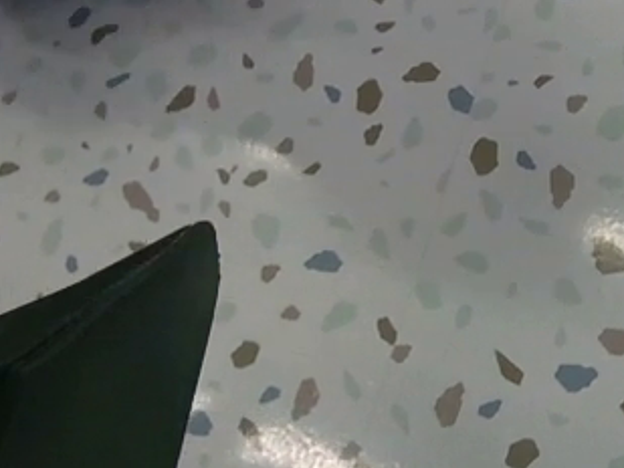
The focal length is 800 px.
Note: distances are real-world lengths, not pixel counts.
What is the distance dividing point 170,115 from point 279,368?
15.5 centimetres

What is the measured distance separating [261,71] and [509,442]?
233 millimetres

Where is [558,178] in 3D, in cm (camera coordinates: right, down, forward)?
(11.8, -2.6, 36.8)

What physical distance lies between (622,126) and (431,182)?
0.10 m

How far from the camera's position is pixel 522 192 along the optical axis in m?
0.37

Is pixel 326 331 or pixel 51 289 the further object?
pixel 51 289

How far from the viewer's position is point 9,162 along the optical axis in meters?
0.50

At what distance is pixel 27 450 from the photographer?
92mm

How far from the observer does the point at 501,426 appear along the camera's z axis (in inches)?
14.28

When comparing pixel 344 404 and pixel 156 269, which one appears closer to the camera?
pixel 156 269

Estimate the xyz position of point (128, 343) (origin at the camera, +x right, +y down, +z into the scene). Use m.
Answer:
(-0.024, 0.015, 0.116)

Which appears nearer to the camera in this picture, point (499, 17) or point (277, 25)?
point (499, 17)

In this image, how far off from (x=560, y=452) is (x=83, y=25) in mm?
362

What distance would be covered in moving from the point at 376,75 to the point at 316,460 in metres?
0.19

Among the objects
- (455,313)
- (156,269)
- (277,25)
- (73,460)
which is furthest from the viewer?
(277,25)

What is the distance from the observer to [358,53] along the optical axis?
1.380 feet

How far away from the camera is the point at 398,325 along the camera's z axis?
0.39 metres

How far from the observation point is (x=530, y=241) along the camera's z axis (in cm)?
36.9

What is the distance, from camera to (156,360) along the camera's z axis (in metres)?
0.13

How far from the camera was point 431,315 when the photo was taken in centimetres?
38.3

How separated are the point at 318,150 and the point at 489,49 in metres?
0.10

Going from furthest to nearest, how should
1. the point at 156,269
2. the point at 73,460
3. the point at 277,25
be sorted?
the point at 277,25 → the point at 156,269 → the point at 73,460

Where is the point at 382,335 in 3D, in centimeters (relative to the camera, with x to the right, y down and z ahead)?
(3.5, 4.9, 39.2)
